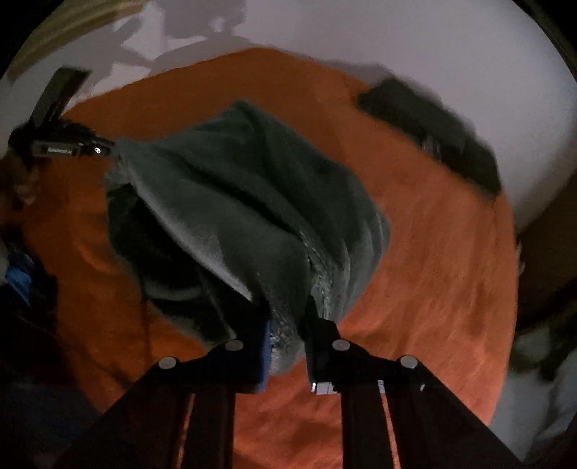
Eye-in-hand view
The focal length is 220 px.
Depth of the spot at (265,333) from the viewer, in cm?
It's 8.9 cm away.
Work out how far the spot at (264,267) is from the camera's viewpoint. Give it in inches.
Roughly 4.6 in.
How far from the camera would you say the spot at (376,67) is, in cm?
Roughly 81.3 cm from the viewpoint.
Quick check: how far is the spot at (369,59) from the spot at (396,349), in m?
About 1.252 m.
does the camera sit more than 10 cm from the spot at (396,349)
Yes
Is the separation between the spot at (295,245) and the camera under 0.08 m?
No
